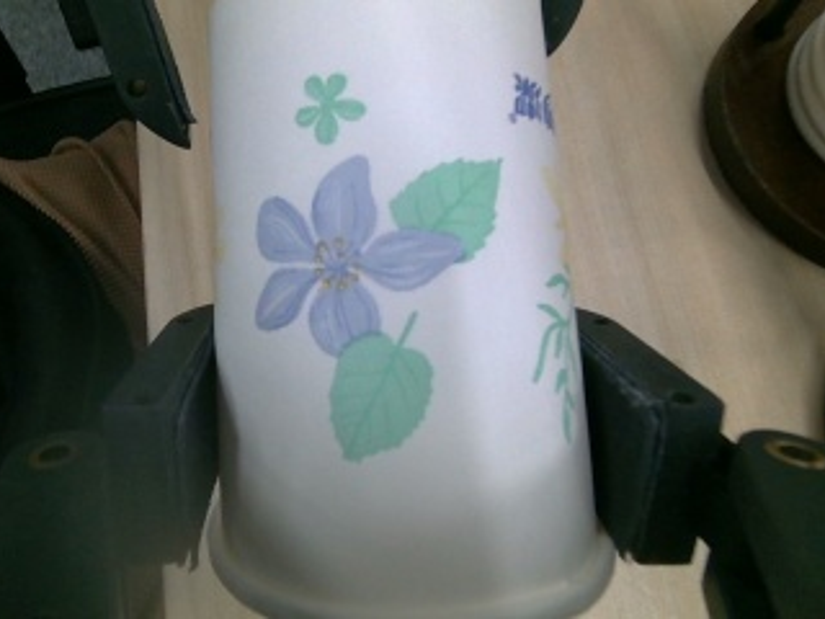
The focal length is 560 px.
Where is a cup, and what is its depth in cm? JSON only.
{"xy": [400, 321], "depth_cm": 5.6}
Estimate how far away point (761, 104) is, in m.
0.163
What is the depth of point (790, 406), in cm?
15.0
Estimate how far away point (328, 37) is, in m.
0.059
